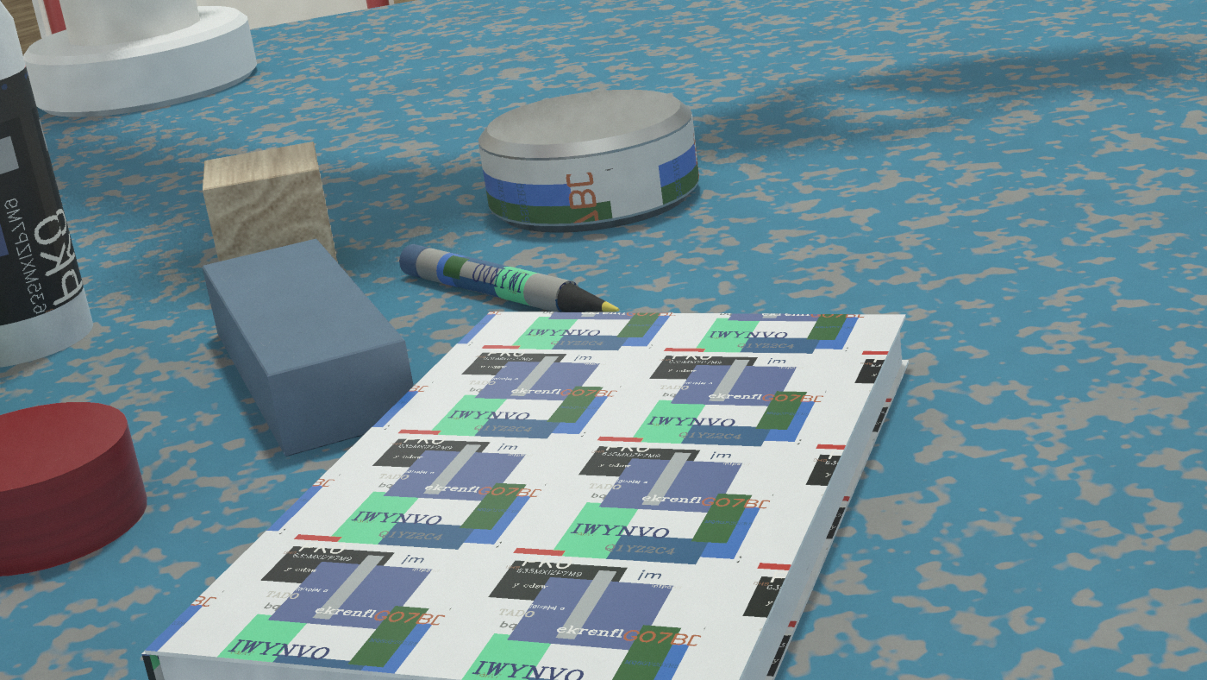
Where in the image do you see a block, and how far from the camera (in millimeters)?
(307,344), 489 millimeters

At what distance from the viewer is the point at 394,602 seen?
366 millimetres

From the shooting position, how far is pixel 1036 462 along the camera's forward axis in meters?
0.419

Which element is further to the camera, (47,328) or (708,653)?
(47,328)

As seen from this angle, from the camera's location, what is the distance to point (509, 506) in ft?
1.317

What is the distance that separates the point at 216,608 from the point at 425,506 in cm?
5.8

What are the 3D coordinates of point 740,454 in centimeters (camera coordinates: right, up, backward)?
(3.4, -2.8, -41.1)

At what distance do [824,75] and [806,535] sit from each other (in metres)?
0.477

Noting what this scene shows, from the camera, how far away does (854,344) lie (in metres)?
0.465

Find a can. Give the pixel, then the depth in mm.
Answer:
(589,160), 622 mm

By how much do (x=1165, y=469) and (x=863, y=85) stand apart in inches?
15.97

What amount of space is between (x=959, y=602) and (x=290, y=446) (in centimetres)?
20.5

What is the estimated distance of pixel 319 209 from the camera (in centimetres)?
61.4

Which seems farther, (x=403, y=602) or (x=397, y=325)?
(x=397, y=325)

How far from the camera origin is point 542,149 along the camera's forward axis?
626 millimetres

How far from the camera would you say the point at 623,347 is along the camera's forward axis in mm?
485

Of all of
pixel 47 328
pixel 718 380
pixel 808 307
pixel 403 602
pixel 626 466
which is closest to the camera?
pixel 403 602

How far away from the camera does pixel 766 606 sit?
345mm

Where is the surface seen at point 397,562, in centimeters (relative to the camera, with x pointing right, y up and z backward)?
(-4.7, -5.1, -38.3)
